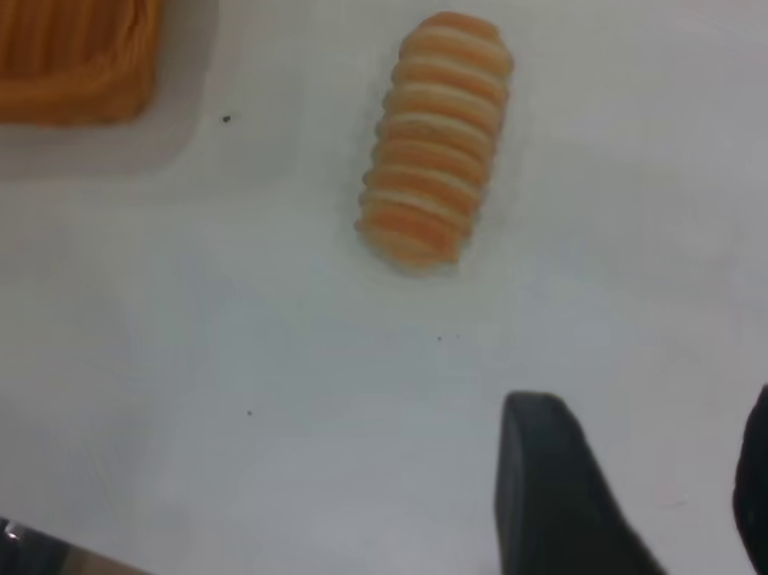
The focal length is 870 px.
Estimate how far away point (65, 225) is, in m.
0.497
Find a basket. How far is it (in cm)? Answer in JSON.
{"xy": [12, 5], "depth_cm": 53.2}
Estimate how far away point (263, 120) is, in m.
0.507
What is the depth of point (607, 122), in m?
0.480
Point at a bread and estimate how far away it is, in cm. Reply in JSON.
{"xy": [435, 139], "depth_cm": 44.2}
